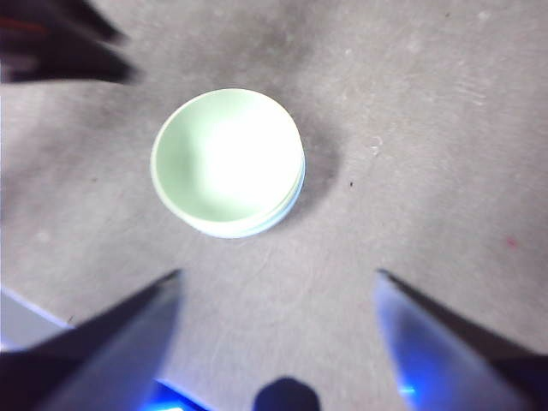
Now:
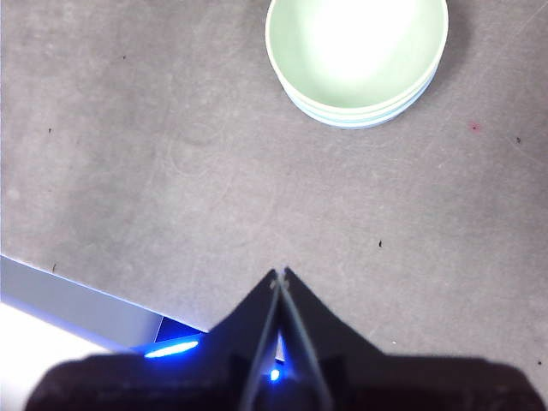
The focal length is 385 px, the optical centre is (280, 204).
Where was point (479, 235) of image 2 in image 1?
hidden
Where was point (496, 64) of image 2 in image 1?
[535, 188]
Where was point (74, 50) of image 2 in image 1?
[133, 110]
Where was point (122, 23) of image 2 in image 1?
[184, 94]
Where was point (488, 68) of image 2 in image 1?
[528, 190]
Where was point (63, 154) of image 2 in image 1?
[104, 205]
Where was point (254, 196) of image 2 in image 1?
[290, 276]
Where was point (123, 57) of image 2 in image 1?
hidden
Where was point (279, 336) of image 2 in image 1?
on the gripper
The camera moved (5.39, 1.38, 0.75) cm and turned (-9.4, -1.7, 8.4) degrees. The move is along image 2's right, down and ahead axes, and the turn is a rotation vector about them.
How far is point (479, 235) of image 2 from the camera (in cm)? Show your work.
Match in image 1: hidden, so can't triangulate
Depth ≈ 33.6 cm
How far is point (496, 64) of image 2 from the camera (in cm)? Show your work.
Match in image 1: (535, 188)
Lens distortion: small
With the camera's turn undone = (535, 188) rotated by (9.4, 1.7, -8.4) degrees = (549, 83)
Disparity in x = 549 - 496 = 53 px
Pixels from centre = 549 - 280 = 269 px
Depth = (focal length * move right - pixels from centre * move ahead) / disparity = (385 * 5.39 - 269 * 0.75) / 53 = (2075.15 - 201.75) / 53 = 1873.4 / 53 = 35.3 cm
